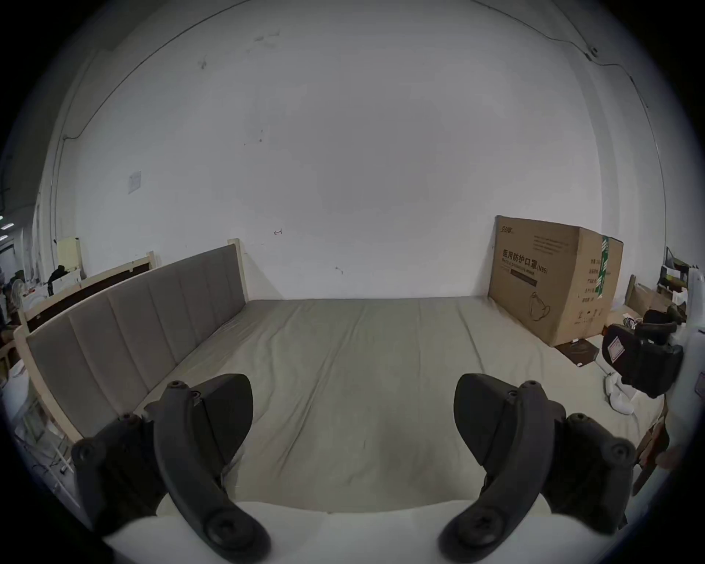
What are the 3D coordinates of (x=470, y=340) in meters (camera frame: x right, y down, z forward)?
(0.451, 0.223, 0.705)

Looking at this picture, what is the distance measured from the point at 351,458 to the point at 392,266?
3.063 feet

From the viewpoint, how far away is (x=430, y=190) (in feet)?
3.215

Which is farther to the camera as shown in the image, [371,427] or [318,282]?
[318,282]

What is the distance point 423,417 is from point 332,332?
19.59 inches

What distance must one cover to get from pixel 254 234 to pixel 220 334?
58.1 cm

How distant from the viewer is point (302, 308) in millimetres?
1050

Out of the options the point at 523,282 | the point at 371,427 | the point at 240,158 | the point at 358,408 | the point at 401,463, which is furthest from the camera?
the point at 240,158

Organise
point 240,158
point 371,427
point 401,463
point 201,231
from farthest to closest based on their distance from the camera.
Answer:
point 201,231
point 240,158
point 371,427
point 401,463

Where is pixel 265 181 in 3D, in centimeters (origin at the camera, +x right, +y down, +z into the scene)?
(-47.9, -55.4, 99.1)

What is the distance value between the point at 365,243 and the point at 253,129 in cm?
94.0

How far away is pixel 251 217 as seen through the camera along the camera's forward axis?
1056 mm

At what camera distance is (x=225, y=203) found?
1.027 m

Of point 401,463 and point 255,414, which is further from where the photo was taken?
point 255,414

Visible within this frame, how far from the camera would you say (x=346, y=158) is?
0.947 metres

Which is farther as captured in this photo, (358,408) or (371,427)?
(358,408)

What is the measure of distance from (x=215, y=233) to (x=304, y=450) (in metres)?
1.236

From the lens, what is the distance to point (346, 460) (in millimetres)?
324

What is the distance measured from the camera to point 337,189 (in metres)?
1.002

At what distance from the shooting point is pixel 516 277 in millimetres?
861

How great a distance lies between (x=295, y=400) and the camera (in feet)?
1.592

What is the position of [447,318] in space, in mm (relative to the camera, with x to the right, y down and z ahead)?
(436, 165, 889)

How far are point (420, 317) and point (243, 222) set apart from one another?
107.7cm
